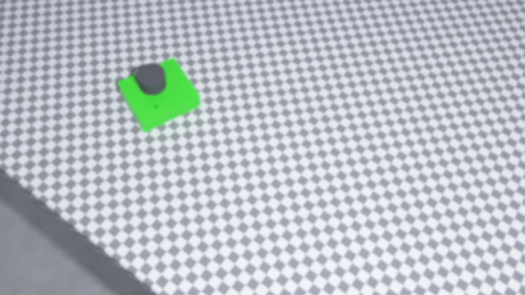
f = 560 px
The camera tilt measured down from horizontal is 61 degrees.
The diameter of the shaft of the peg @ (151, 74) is 3cm.
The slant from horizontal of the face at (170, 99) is 1 degree.
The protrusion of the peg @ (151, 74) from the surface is 2cm.
